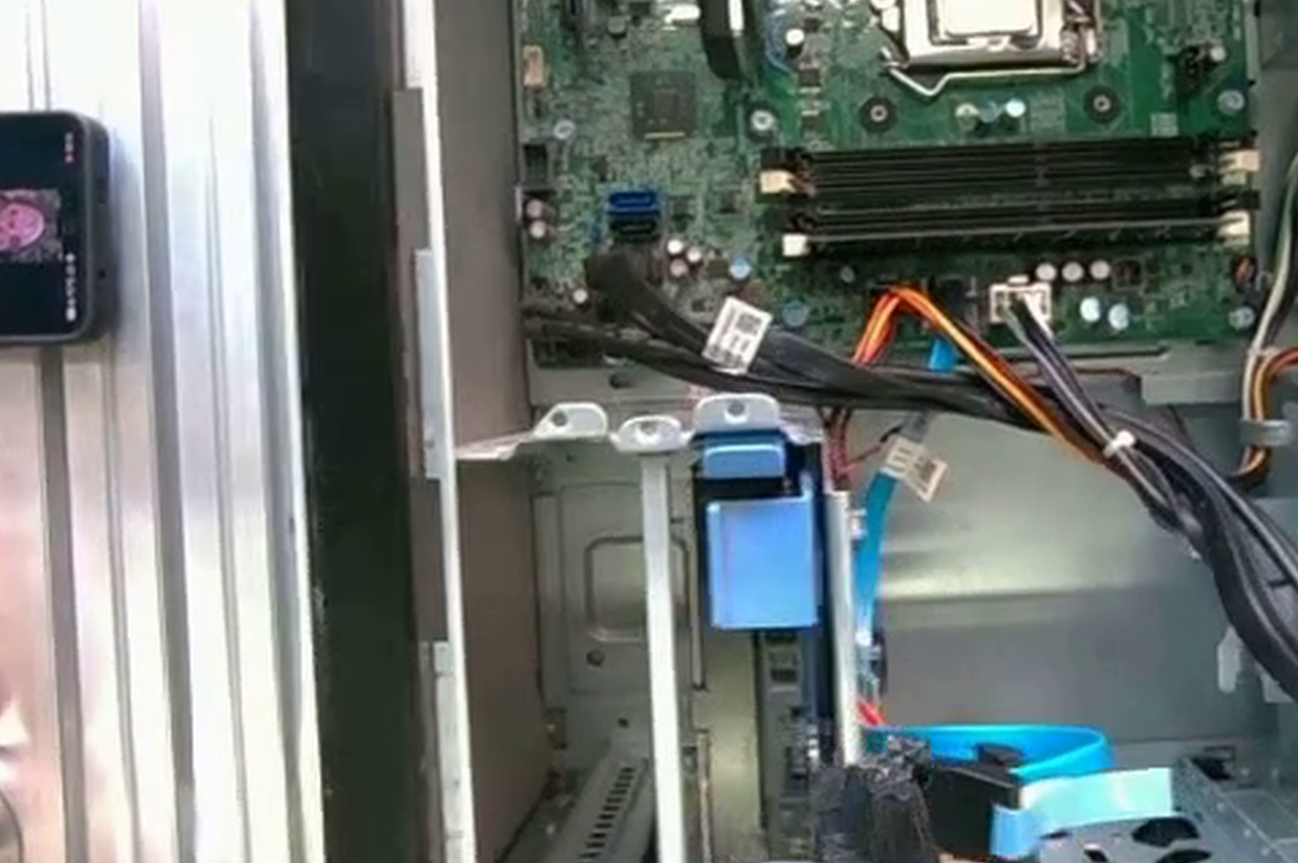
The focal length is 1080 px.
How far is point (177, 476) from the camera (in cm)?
37.8
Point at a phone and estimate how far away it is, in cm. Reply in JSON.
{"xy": [14, 226], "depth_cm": 36.4}
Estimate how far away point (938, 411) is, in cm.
30.8
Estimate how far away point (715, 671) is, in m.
0.224
